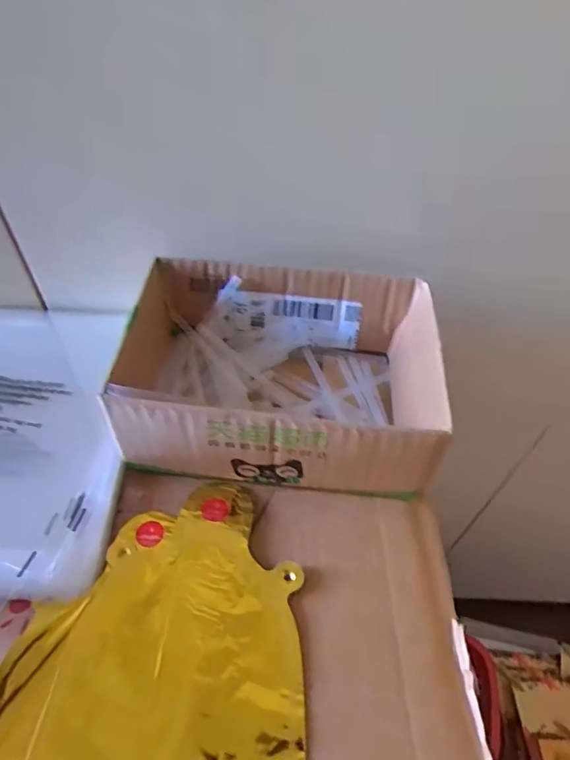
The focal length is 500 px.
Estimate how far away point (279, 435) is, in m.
0.28
